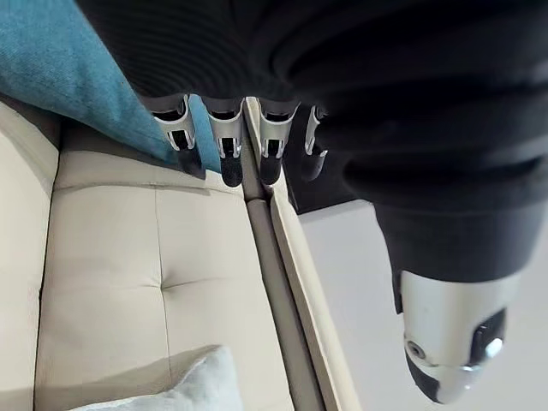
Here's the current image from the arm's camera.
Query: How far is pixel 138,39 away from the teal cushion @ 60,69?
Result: 435mm.
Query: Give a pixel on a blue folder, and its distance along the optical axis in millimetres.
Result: The camera can't see the blue folder from here.
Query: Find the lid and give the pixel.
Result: I'd need a view that shows the lid, and this one doesn't.
